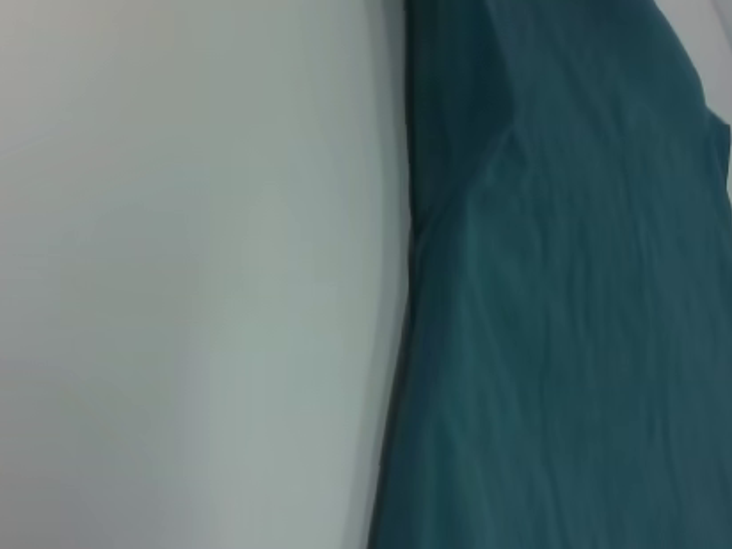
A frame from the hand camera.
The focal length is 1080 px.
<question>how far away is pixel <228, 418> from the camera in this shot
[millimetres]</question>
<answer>Its depth is about 211 millimetres.</answer>
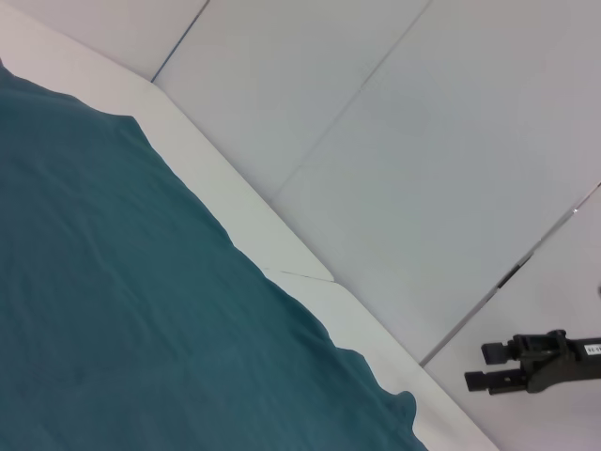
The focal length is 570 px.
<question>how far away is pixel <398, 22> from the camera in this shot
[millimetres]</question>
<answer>Its depth is about 907 millimetres.</answer>
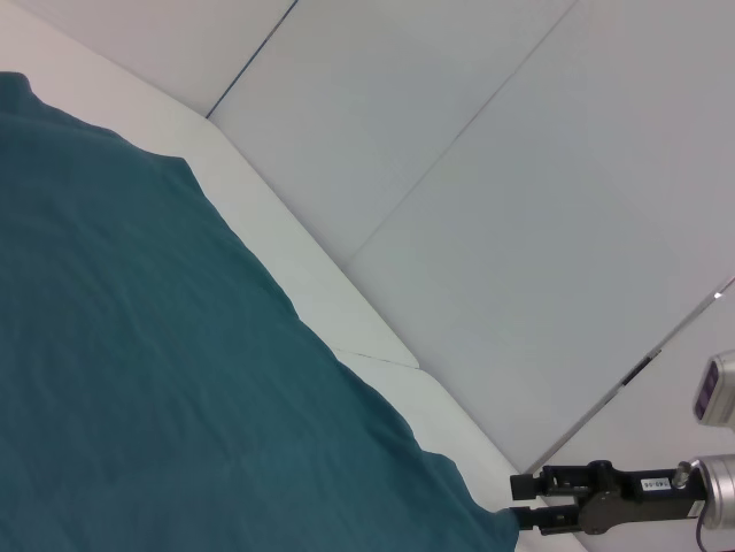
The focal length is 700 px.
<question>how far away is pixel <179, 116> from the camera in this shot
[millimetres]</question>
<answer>Its depth is about 1022 millimetres.</answer>
